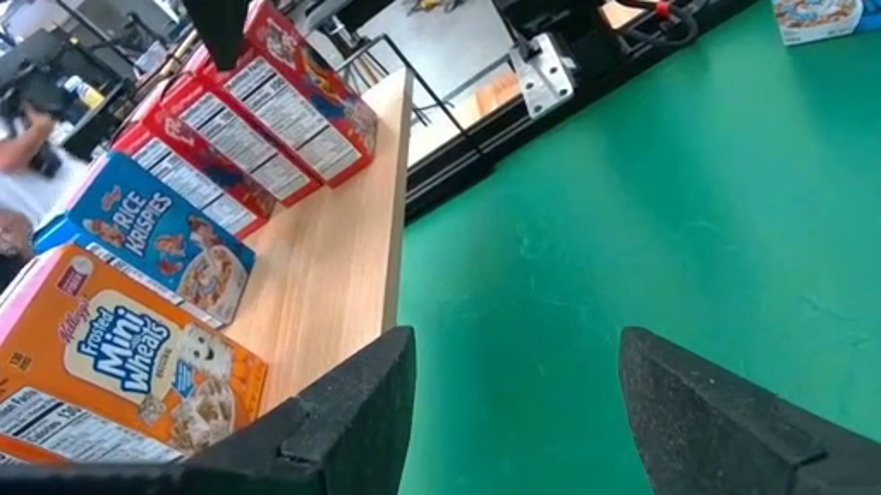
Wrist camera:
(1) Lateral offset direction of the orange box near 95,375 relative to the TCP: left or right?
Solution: Left.
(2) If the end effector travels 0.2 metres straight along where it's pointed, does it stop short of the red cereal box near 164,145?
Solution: Yes.
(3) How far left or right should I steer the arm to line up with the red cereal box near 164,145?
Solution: 0.238 metres to the left.
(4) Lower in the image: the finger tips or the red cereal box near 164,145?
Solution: The finger tips.
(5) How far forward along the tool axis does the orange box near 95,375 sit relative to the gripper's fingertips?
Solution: 0.106 metres.
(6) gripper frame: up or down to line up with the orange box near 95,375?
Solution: Down.
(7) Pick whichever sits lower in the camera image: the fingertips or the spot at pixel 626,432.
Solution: The spot at pixel 626,432.
